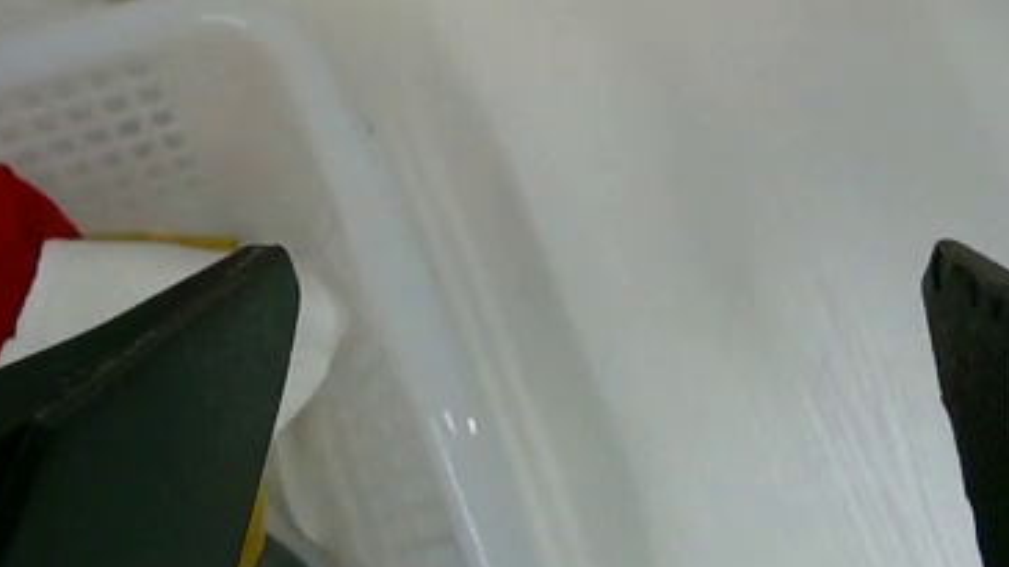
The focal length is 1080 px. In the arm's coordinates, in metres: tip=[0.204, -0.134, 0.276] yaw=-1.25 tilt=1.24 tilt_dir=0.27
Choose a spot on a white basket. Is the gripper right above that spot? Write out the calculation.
White basket: pixel (170, 114)
Going straight down, the gripper lands at: (494, 441)
Offset right in the picture ≈ -0.110 m
Offset up in the picture ≈ 0.093 m
Picture right, in the arm's axes = (cos(yaw), sin(yaw)) = (cos(-1.25), sin(-1.25)) = (0.315, -0.949)
Picture up, in the arm's axes = (-sin(yaw), cos(yaw)) = (0.949, 0.315)
Move = offset right × picture right + offset up × picture up = -0.110 × (0.315, -0.949) + 0.093 × (0.949, 0.315) = (0.054, 0.134) m
Goal = tip + move = (0.204, -0.134) + (0.054, 0.134) = (0.258, 0.000) m
Distance to move = √(0.054² + 0.134²) = 0.144 m
Lined up (within 0.02 m)? 0.144 ≥ 0.02, so no
